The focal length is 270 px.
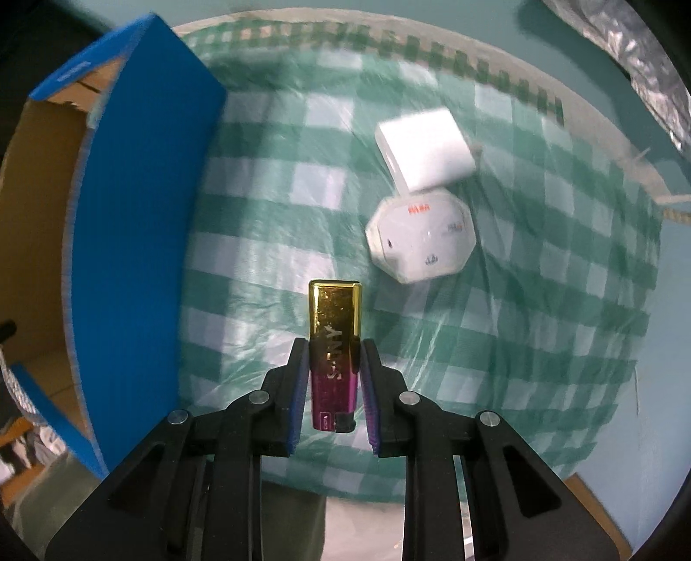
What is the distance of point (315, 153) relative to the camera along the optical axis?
17.0cm

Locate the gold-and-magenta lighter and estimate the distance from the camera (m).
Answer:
[334,355], 0.117 m

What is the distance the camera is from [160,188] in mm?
132

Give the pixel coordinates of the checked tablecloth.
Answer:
(563, 346)

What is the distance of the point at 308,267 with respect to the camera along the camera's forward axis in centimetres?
17.9

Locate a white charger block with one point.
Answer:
(426, 149)

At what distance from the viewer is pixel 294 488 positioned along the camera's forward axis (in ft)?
0.662

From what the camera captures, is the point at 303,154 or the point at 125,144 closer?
the point at 125,144

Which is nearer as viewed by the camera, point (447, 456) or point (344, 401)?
point (447, 456)

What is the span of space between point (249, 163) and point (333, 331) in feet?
0.449

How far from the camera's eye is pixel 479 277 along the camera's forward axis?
175 millimetres

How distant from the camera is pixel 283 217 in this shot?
176 mm

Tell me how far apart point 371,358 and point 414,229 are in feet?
0.281

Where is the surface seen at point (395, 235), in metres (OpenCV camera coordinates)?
(0.029, -0.026, 0.155)

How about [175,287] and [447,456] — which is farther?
[175,287]

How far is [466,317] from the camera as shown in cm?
17.9

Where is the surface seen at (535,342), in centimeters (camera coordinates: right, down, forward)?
(15.7, 5.1, 17.7)

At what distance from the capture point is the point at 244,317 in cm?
18.4

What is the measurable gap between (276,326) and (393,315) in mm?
82

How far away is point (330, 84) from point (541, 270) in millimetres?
217
